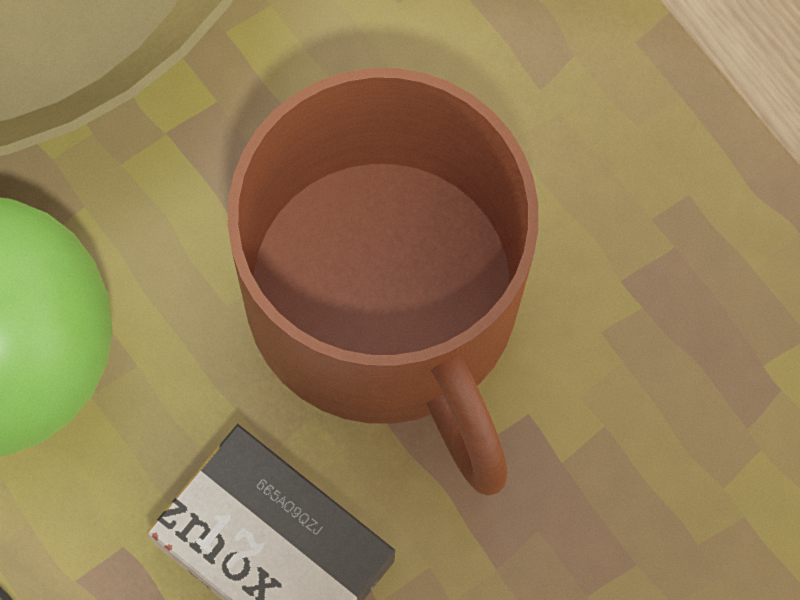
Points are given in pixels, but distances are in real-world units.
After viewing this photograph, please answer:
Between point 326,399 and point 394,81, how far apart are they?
4.05 inches

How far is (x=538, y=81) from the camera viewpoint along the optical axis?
0.688 metres

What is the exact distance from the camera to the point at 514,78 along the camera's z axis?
0.688 m

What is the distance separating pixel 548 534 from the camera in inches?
25.58

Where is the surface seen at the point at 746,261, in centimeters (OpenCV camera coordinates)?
(11.2, -1.2, 67.3)

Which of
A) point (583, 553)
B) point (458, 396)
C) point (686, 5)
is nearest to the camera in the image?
point (458, 396)

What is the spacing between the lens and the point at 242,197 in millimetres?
597

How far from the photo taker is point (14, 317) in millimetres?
592

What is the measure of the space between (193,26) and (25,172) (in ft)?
0.256

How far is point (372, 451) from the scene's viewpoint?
0.656 metres

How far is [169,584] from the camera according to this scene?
2.113 ft

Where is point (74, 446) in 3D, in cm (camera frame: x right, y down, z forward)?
(-10.3, 4.6, 65.5)

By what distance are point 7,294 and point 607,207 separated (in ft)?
0.658

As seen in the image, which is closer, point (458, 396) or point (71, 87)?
point (458, 396)

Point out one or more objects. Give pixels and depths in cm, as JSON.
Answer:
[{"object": "mug", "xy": [387, 252], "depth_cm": 66.8}]

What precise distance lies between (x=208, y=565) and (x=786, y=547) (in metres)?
0.181

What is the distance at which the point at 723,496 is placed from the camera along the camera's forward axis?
654 millimetres

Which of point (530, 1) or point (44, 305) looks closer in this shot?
point (44, 305)
